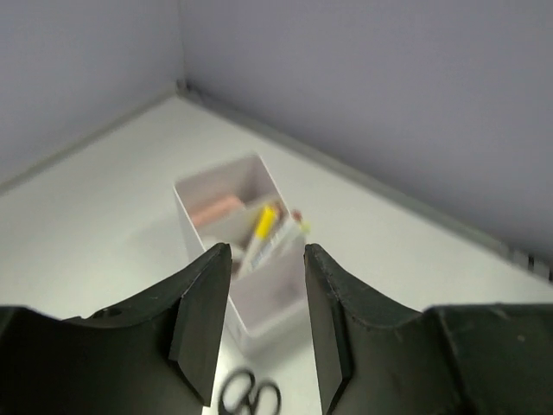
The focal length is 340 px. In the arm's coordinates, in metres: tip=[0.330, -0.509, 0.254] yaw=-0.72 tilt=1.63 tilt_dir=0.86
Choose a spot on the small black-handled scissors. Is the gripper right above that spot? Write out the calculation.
Small black-handled scissors: at (254, 389)
Spot straight below the gripper: (246, 395)
Error right in the image ≈ 0.008 m
Error up in the image ≈ 0.006 m
Image right, in the arm's axes = (cos(yaw), sin(yaw)) = (cos(-0.72), sin(-0.72)) = (0.752, -0.659)
Image up, in the arm's axes = (-sin(yaw), cos(yaw)) = (0.659, 0.752)
Move = error right * image right + error up * image up = 0.008 * (0.752, -0.659) + 0.006 * (0.659, 0.752) = (0.010, -0.001) m
New position = tip + move = (0.330, -0.509) + (0.010, -0.001) = (0.340, -0.510) m
Distance to move = sqrt(0.010^2 + (-0.001)^2) = 0.010 m
Lined up (within 0.02 m)? 0.010 < 0.02, so yes
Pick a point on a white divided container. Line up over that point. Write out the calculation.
White divided container: at (268, 298)
Spot straight below the gripper: (246, 395)
Error right in the image ≈ 0.019 m
Error up in the image ≈ 0.100 m
Image right, in the arm's axes = (cos(yaw), sin(yaw)) = (cos(-0.72), sin(-0.72)) = (0.752, -0.659)
Image up, in the arm's axes = (-sin(yaw), cos(yaw)) = (0.659, 0.752)
Move = error right * image right + error up * image up = 0.019 * (0.752, -0.659) + 0.100 * (0.659, 0.752) = (0.080, 0.063) m
New position = tip + move = (0.330, -0.509) + (0.080, 0.063) = (0.410, -0.446) m
Distance to move = sqrt(0.080^2 + 0.063^2) = 0.102 m
Lined up to begin with (within 0.02 m)? 0.102 >= 0.02, so no
